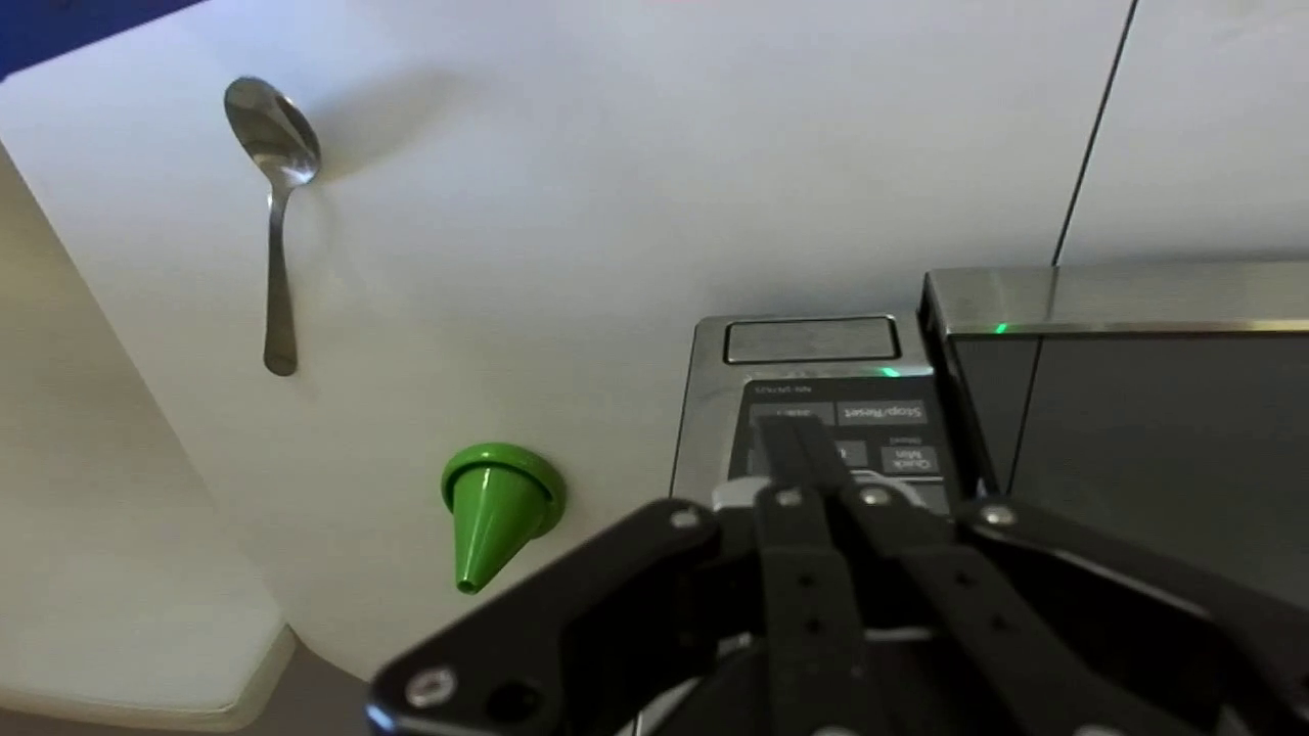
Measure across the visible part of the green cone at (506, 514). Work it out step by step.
True size ≈ 6.0 cm
Edges: (453, 522), (563, 506)
Size in the image = √((563 − 453)² + (522 − 506)²) = 111 px
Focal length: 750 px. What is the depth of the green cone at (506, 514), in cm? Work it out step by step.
Distance = focal length × true size / size in the image = 750 × 6.0 / 111 = 40.5 cm
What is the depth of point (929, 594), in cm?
9.5
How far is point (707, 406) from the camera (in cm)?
26.6
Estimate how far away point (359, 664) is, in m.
0.57
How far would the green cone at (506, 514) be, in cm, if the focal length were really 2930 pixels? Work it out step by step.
Distance = focal length × true size / size in the image = 2930 × 6.0 / 111 = 158.4 cm
